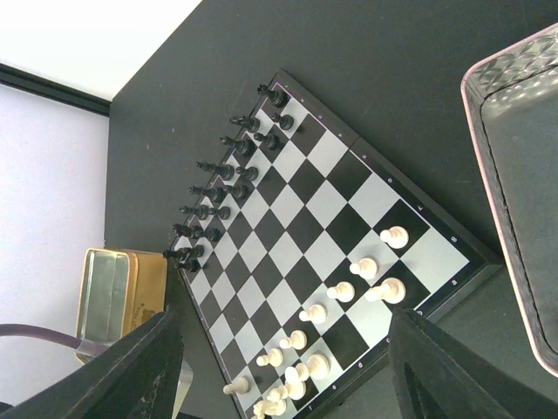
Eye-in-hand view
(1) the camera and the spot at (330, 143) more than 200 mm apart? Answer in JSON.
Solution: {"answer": true}
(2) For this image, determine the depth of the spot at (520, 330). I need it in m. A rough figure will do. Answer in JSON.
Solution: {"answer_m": 0.21}
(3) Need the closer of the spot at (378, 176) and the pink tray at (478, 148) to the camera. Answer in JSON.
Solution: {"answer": "pink tray at (478, 148)"}
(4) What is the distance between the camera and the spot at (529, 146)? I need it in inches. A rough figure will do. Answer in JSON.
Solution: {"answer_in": 8}
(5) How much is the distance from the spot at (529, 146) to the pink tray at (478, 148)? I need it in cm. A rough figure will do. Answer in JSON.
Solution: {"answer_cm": 5}
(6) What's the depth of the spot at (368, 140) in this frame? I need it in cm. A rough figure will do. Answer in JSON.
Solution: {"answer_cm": 29}
